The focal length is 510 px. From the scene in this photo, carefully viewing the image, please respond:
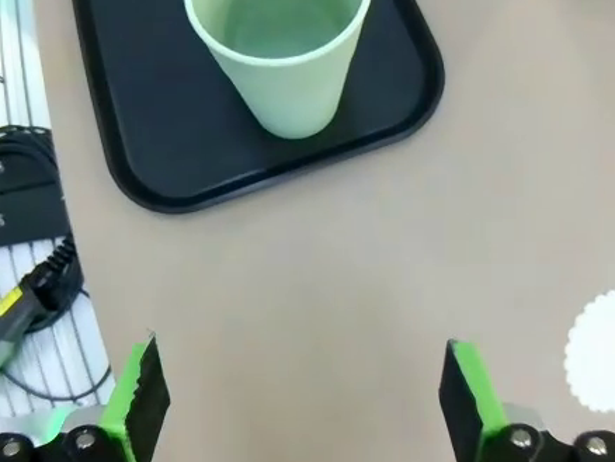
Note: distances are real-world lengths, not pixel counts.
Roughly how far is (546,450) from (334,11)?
0.26 m

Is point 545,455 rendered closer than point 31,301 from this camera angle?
Yes

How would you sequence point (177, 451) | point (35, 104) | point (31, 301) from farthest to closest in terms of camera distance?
1. point (35, 104)
2. point (31, 301)
3. point (177, 451)

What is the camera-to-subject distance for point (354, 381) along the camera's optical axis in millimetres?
355

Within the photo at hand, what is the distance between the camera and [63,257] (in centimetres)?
49.0

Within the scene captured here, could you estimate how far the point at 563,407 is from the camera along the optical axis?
1.142ft

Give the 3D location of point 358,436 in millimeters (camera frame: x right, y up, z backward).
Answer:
(38, -150, -352)

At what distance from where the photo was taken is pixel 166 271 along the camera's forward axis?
1.197 ft

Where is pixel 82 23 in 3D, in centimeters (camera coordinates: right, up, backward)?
(-18.7, 17.2, -37.1)

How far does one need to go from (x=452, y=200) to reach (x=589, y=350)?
0.16 metres

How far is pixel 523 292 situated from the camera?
357 millimetres

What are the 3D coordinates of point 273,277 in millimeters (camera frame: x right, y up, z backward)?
(-24, -33, -363)

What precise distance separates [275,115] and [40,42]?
0.24 m

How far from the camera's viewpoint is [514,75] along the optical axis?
14.61 inches

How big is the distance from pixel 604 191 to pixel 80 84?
0.43m

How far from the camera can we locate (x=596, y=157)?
1.193 feet

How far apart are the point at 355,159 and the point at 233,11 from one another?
14.4 cm

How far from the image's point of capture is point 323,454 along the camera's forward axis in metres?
0.35

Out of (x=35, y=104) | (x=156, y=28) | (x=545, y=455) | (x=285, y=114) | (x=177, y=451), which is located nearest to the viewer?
(x=545, y=455)

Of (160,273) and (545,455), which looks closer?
(545,455)

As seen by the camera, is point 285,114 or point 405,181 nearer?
point 285,114

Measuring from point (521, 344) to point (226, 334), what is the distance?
218mm

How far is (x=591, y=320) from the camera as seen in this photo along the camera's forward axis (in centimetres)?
35.3
